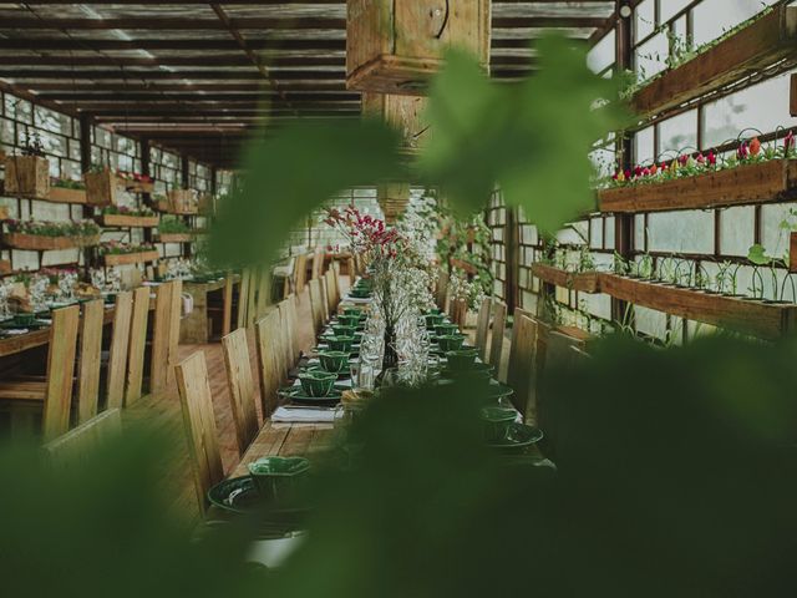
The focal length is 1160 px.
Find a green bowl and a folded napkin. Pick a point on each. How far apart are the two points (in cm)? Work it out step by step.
Green bowl: pixel (278, 474), depth ~ 251.0 cm
Folded napkin: pixel (303, 415), depth ~ 465.8 cm
Offset across the image ~ 15.1 cm
Depth offset = 465.8 - 251.0 = 214.8 cm
Straight-line distance = sqrt(offset across the image**2 + depth offset**2) = sqrt(15.1**2 + 214.8**2) = 215.3 cm
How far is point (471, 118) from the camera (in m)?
1.703
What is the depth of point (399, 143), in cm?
168.6
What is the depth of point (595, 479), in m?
1.701
